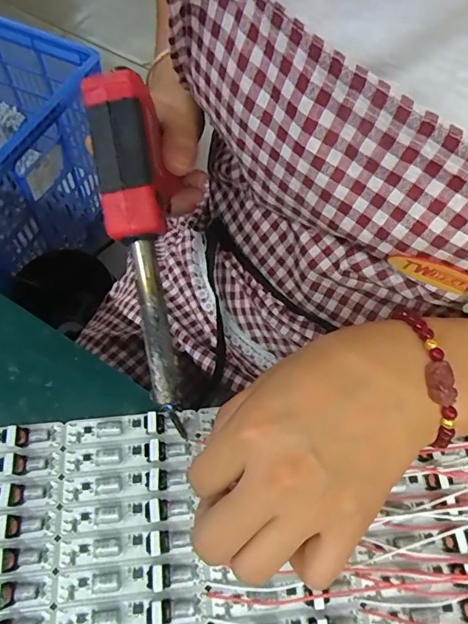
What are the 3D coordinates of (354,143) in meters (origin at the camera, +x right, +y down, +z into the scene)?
(0.049, -0.068, 0.181)

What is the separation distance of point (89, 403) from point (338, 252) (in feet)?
0.56

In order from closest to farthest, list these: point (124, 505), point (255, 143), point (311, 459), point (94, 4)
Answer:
point (311, 459), point (255, 143), point (124, 505), point (94, 4)

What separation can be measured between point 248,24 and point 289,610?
0.878 feet

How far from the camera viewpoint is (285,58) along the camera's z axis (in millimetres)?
177

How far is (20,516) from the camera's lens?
0.767ft

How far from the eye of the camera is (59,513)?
0.24m

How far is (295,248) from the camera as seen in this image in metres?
0.28

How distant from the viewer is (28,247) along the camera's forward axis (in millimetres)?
902

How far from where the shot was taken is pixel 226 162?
301mm

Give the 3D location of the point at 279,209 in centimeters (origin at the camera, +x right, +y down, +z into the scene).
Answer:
(2.4, -5.5, 24.1)

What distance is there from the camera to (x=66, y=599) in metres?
0.22

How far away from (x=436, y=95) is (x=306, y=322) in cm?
18.1

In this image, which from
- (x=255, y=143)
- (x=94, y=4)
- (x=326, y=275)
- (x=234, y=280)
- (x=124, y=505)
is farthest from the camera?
(x=94, y=4)

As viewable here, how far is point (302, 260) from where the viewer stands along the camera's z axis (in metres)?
0.28

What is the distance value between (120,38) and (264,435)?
186.4 centimetres

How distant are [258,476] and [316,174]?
0.431 feet

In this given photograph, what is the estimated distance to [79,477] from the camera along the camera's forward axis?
0.802 ft

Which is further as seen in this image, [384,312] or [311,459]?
[384,312]

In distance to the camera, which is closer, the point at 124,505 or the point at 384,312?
the point at 124,505

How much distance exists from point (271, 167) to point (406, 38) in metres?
0.07

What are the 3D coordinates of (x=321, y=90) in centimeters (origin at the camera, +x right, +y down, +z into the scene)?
(3.4, -8.7, 17.5)
